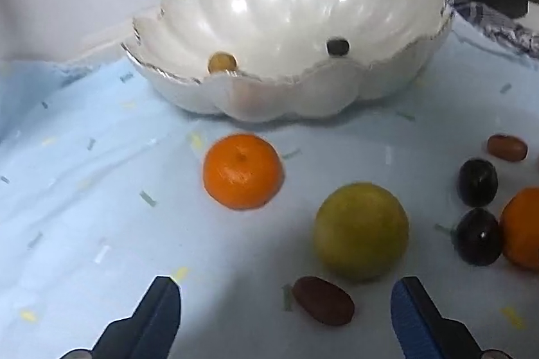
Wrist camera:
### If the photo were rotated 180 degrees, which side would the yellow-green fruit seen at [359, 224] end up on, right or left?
left

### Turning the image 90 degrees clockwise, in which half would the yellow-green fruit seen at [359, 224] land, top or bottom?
bottom

